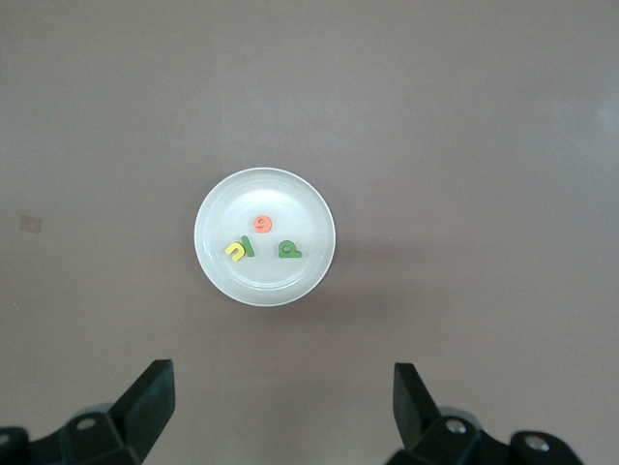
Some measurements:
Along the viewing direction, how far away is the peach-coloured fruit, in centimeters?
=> not found
Quick check: how far is the point at [87, 293] from the beige plate at [266, 281], in centimeters?
=> 27.1cm
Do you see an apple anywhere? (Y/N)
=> N
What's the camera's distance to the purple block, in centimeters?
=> not found
How far back from the lens is the point at [598, 242], in centimeters?
=> 56.4cm
